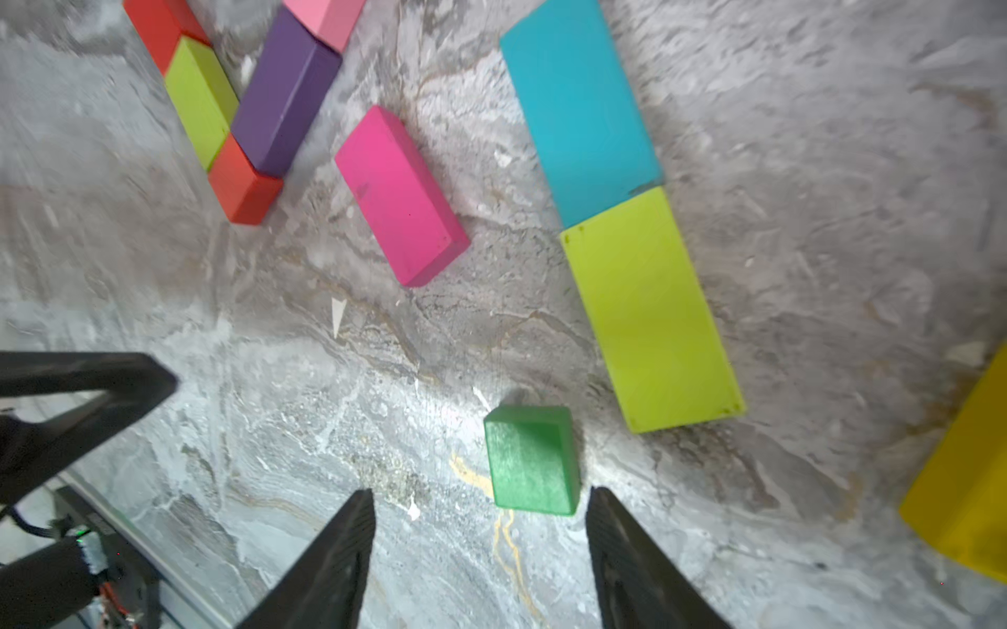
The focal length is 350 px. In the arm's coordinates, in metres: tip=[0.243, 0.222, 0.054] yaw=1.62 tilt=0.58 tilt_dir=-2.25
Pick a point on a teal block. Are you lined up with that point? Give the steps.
Teal block: pixel (575, 95)
Spot straight below the gripper: (524, 460)
Gap right in the picture ~ 0.015 m
Gap up in the picture ~ 0.108 m
Picture right, in the arm's axes = (cos(yaw), sin(yaw)) = (cos(1.62), sin(1.62)) = (-0.049, 0.999)
Picture up, in the arm's axes = (-sin(yaw), cos(yaw)) = (-0.999, -0.049)
Move = gap right * picture right + gap up * picture up = 0.015 * (-0.049, 0.999) + 0.108 * (-0.999, -0.049) = (-0.109, 0.010) m
Goal = tip + move = (0.243, 0.222) + (-0.109, 0.010) = (0.134, 0.232) m
Length of the move = sqrt((-0.109)**2 + 0.010**2) = 0.109 m
Lined up (within 0.02 m)? 0.109 >= 0.02, so no
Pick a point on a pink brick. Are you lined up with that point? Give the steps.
Pink brick: pixel (414, 224)
Spot straight below the gripper: (524, 460)
Gap right in the picture ~ -0.043 m
Gap up in the picture ~ 0.077 m
Picture right, in the arm's axes = (cos(yaw), sin(yaw)) = (cos(1.62), sin(1.62)) = (-0.049, 0.999)
Picture up, in the arm's axes = (-sin(yaw), cos(yaw)) = (-0.999, -0.049)
Move = gap right * picture right + gap up * picture up = -0.043 * (-0.049, 0.999) + 0.077 * (-0.999, -0.049) = (-0.075, -0.047) m
Goal = tip + move = (0.243, 0.222) + (-0.075, -0.047) = (0.168, 0.175) m
Length of the move = sqrt((-0.075)**2 + (-0.047)**2) = 0.089 m
Lined up (within 0.02 m)? 0.089 >= 0.02, so no
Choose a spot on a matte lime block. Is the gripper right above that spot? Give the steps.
Matte lime block: pixel (641, 293)
Spot straight below the gripper: (524, 460)
Gap right in the picture ~ 0.035 m
Gap up in the picture ~ 0.055 m
Picture right, in the arm's axes = (cos(yaw), sin(yaw)) = (cos(1.62), sin(1.62)) = (-0.049, 0.999)
Picture up, in the arm's axes = (-sin(yaw), cos(yaw)) = (-0.999, -0.049)
Move = gap right * picture right + gap up * picture up = 0.035 * (-0.049, 0.999) + 0.055 * (-0.999, -0.049) = (-0.057, 0.032) m
Goal = tip + move = (0.243, 0.222) + (-0.057, 0.032) = (0.186, 0.254) m
Length of the move = sqrt((-0.057)**2 + 0.032**2) = 0.065 m
Lined up (within 0.02 m)? 0.065 >= 0.02, so no
